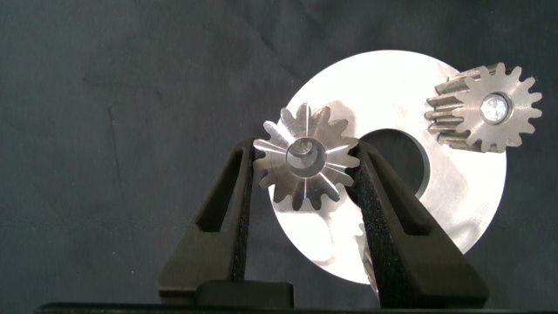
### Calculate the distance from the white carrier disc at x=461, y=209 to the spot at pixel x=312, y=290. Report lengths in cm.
10.1

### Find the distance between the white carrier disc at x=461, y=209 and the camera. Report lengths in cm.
16.2

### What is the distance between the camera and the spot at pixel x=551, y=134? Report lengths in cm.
16.5

